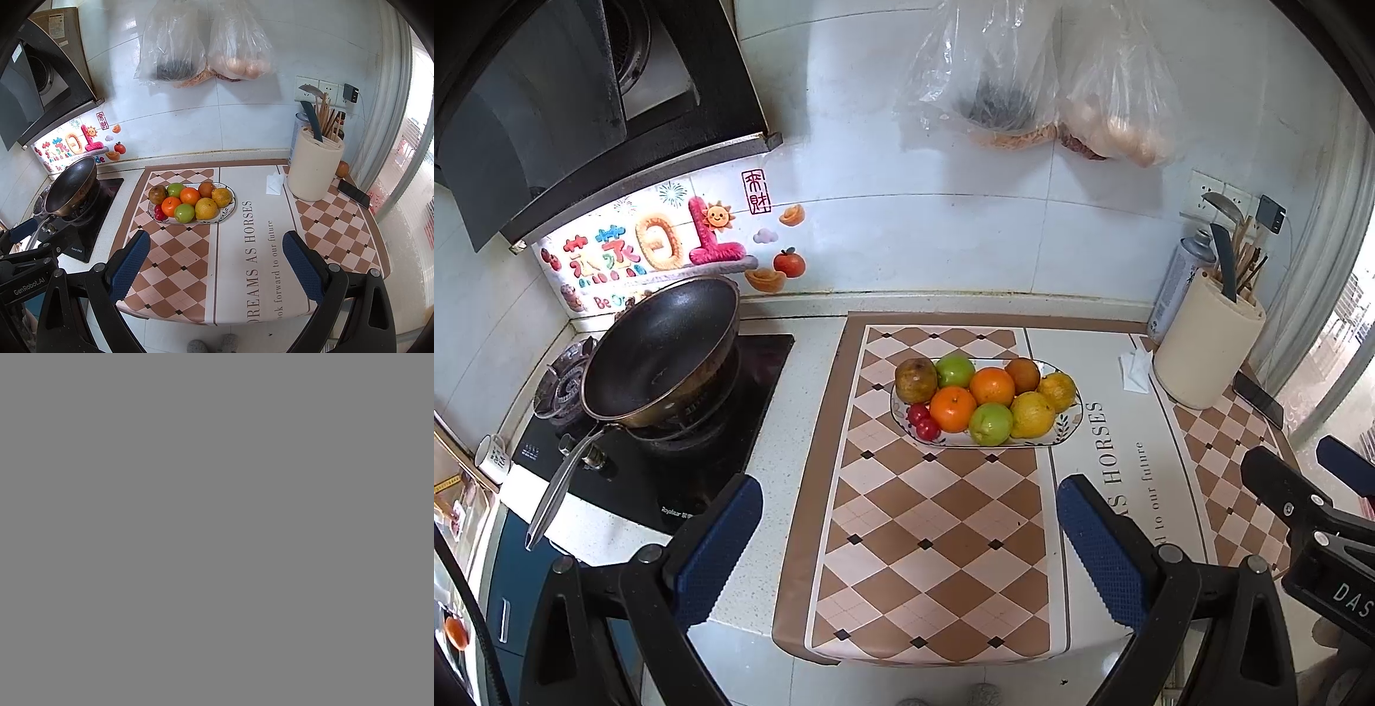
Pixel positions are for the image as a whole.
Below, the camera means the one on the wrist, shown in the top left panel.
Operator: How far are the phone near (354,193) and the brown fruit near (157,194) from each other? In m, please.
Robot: 0.687 metres
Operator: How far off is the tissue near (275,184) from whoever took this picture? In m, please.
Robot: 0.532 metres
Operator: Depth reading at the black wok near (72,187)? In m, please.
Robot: 0.545 metres
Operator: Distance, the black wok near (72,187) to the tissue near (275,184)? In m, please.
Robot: 0.838 metres
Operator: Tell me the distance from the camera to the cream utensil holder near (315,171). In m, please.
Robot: 0.411 metres
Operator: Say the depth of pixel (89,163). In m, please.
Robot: 0.547 metres
